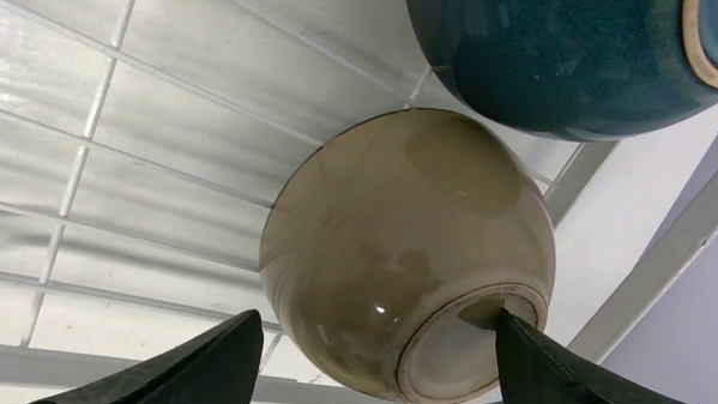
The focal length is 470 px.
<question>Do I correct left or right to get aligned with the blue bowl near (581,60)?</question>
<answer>right</answer>
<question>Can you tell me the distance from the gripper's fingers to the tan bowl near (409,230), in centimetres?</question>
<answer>3.4</answer>
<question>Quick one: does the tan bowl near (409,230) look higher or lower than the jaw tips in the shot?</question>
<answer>higher</answer>
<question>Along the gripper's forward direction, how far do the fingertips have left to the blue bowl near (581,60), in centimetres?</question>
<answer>2.7</answer>
